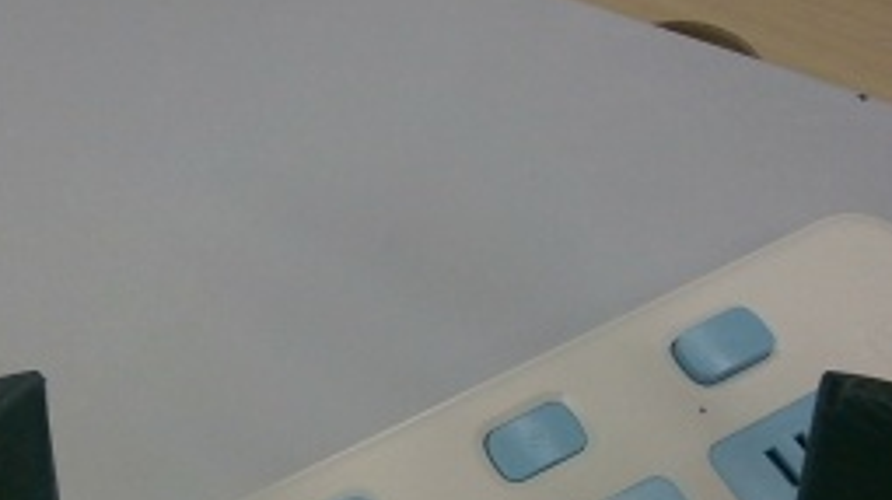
Tell me the width of the blue button at [540, 438] in the real world. In inches, please.
=> 0.4 in
Can u tell how long the blue button at [540, 438] is
In inches, please.
=> 0.7 in
